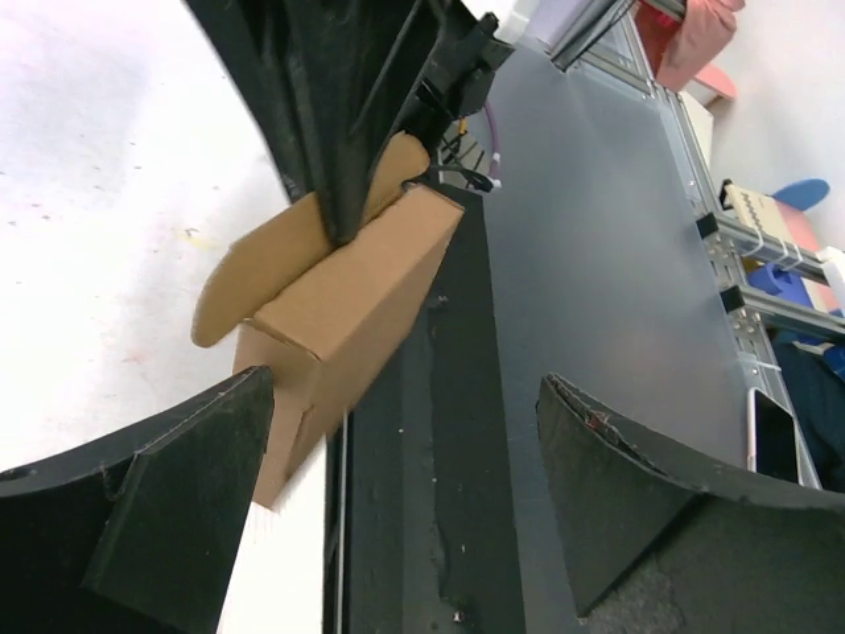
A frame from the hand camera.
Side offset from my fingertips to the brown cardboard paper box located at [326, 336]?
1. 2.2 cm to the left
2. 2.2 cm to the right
1
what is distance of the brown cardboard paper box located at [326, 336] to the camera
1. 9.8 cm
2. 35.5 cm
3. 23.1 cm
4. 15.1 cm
4
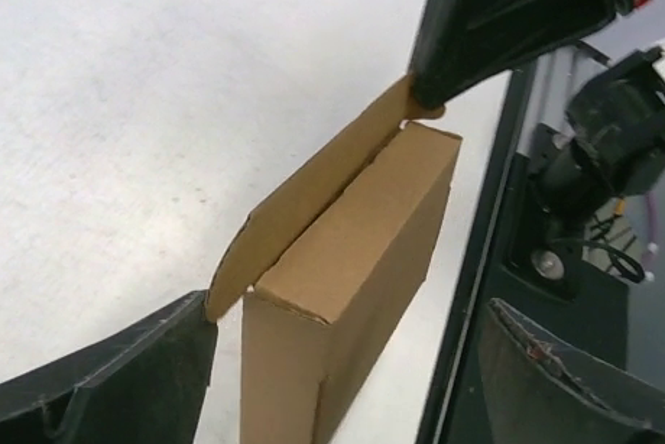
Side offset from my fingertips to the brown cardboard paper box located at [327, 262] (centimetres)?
0.6 cm to the left
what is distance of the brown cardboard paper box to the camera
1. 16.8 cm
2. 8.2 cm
1
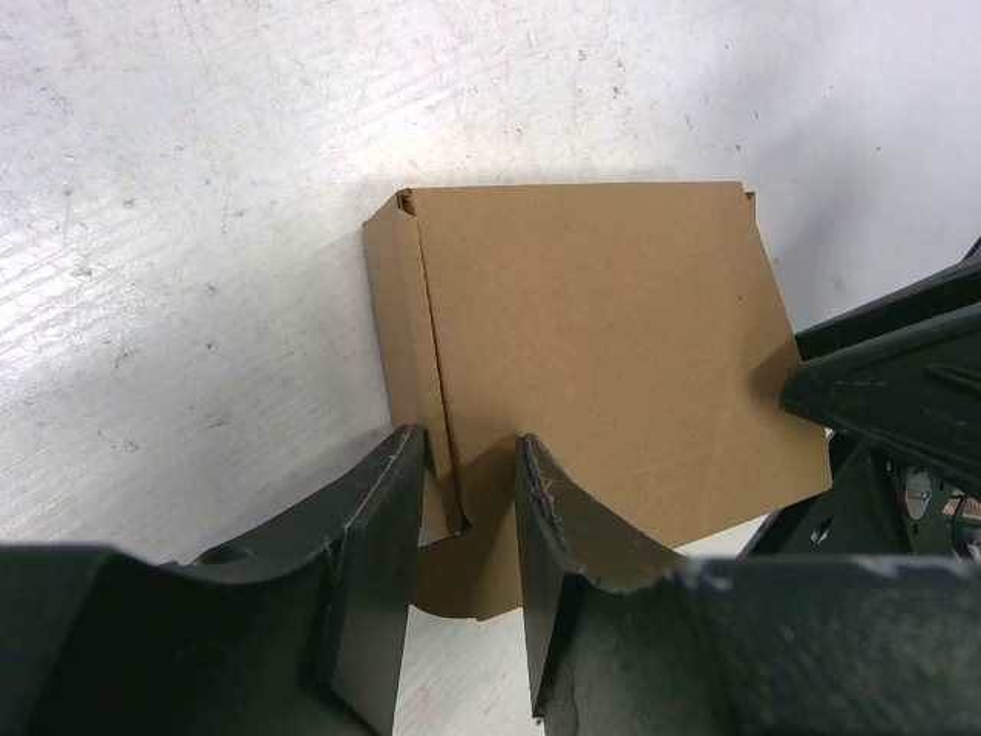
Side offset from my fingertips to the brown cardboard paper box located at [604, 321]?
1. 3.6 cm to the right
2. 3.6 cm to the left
1
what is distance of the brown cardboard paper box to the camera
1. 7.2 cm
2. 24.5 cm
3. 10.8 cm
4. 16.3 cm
4
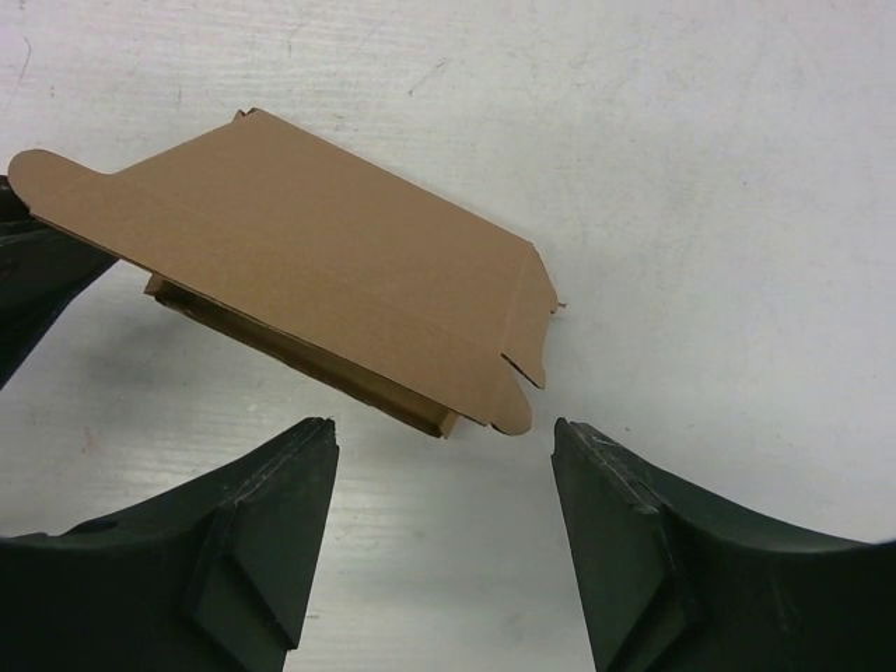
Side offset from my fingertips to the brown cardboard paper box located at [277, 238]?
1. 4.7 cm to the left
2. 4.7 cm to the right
1
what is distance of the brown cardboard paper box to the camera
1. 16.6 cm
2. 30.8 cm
1
